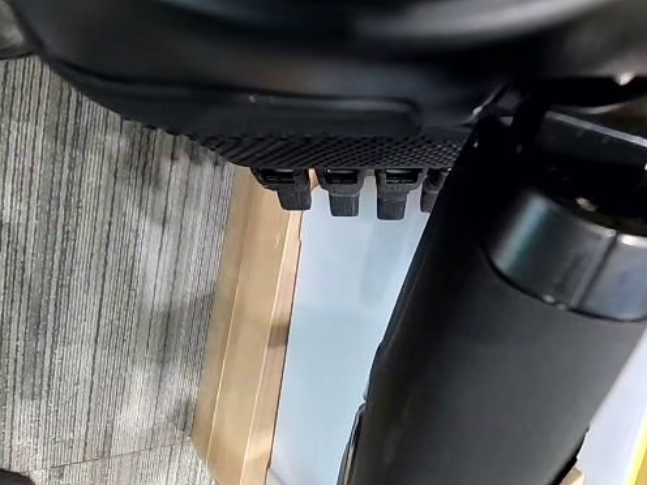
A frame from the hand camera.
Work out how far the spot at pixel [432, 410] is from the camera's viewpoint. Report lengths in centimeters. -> It's 6.1 cm away.
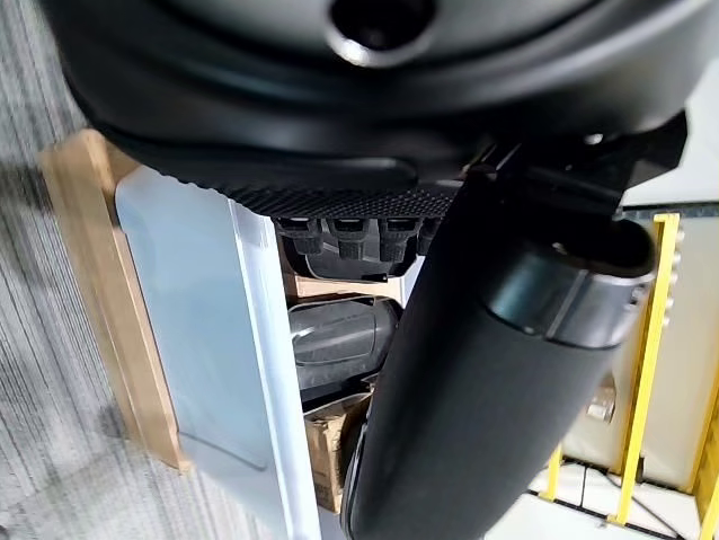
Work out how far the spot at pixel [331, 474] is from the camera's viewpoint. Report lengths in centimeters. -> It's 44.3 cm away.
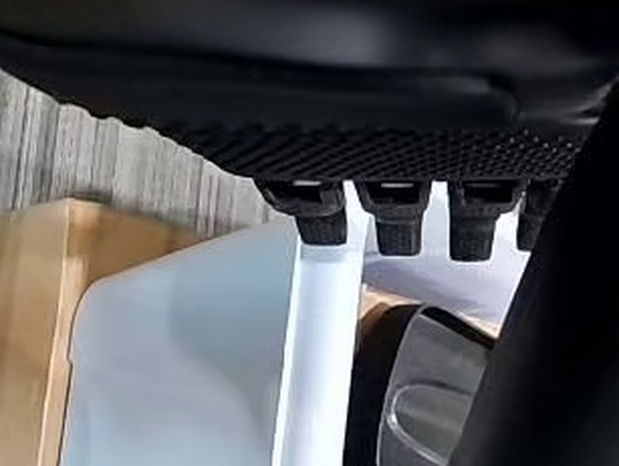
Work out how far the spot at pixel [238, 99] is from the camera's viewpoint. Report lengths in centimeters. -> It's 6.8 cm away.
